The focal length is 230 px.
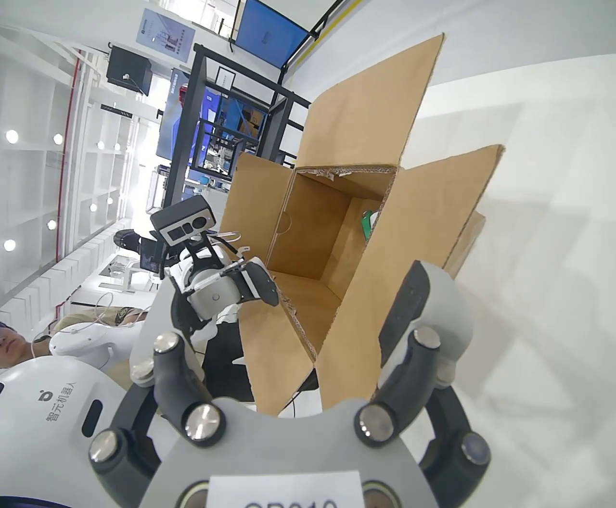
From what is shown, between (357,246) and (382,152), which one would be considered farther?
(357,246)

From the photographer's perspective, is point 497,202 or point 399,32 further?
point 399,32

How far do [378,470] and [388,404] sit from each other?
15mm

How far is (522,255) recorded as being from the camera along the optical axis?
0.787 feet

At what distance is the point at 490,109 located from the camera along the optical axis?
29.5 cm

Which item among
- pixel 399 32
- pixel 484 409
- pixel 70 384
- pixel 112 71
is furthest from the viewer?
pixel 112 71

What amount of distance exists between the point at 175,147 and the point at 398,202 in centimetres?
84.1

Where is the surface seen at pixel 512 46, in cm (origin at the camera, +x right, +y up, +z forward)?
(87.1, 84.8, 86.3)

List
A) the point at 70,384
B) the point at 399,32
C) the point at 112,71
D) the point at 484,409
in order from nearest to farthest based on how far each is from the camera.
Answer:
the point at 484,409
the point at 70,384
the point at 399,32
the point at 112,71

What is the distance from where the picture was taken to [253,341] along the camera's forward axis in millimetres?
402

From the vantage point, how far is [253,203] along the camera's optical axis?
0.530m

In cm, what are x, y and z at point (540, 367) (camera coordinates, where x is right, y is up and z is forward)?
(22.7, -11.5, 20.7)

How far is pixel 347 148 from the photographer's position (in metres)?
0.306

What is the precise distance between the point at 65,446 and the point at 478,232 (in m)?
0.653

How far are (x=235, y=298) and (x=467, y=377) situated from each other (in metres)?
0.294

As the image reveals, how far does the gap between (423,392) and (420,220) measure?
0.565 feet

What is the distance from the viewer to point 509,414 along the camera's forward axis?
8.66 inches

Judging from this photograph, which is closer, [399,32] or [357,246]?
[357,246]

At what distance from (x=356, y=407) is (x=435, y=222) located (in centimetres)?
17.6

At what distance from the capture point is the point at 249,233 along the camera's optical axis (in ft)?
1.793

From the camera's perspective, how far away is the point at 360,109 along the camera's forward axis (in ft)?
0.939

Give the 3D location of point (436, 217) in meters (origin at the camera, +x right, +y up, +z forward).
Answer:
(0.111, 0.025, 0.194)

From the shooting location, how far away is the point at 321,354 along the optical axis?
0.283 m
